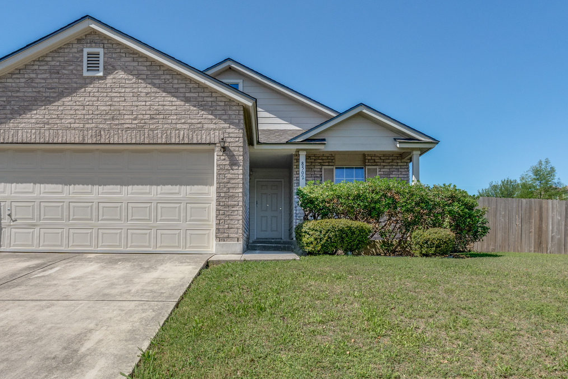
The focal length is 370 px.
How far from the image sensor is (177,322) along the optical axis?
12.7ft

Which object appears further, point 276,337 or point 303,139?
point 303,139

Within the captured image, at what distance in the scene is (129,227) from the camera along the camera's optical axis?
857cm

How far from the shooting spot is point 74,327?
3731mm

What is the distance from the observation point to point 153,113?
8.63 metres

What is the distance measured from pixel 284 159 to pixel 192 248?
5.98m

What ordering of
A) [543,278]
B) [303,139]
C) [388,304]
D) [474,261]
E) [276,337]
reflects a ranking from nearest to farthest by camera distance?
1. [276,337]
2. [388,304]
3. [543,278]
4. [474,261]
5. [303,139]

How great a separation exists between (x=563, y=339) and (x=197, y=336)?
11.5 feet

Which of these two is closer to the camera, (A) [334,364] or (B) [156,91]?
(A) [334,364]

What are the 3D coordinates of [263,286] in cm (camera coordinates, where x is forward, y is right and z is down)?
(520, -29, 138)

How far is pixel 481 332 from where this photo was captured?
12.0 feet

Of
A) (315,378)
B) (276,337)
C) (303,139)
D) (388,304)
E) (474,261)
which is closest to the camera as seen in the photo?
(315,378)

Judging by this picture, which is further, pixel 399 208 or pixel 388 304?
pixel 399 208

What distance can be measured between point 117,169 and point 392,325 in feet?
23.7

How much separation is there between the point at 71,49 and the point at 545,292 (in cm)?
1034

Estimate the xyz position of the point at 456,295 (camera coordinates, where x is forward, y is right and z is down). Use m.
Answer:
(4.94, 2.28, 1.41)

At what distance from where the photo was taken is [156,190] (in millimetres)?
8713

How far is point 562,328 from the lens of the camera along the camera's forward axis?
3843 mm

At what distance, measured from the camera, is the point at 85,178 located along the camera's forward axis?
8.60 meters

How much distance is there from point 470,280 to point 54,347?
561 centimetres

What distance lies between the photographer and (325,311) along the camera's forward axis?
417 cm

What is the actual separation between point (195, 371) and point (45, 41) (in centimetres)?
870

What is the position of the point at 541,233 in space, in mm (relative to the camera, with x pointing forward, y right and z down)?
(12943, 8782, 1531)
